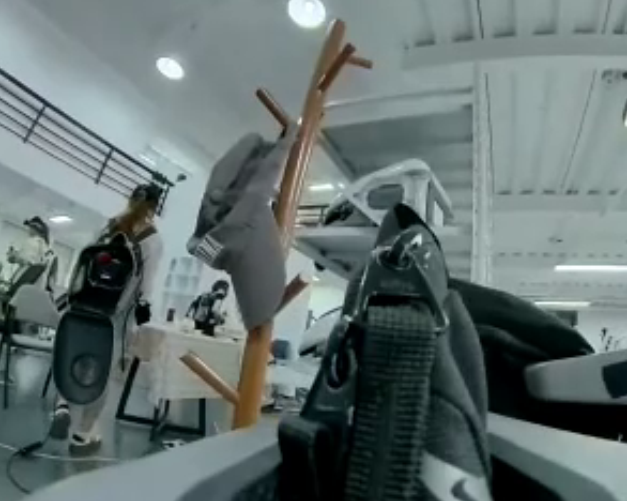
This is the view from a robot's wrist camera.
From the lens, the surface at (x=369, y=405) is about 7.1 cm away.
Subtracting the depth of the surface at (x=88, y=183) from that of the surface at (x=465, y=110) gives -406.4 cm.
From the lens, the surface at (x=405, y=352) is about 7.3 cm away.
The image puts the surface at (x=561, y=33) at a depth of 127.7 cm.
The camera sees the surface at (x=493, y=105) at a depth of 197.5 cm.
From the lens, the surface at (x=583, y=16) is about 112.9 cm away.
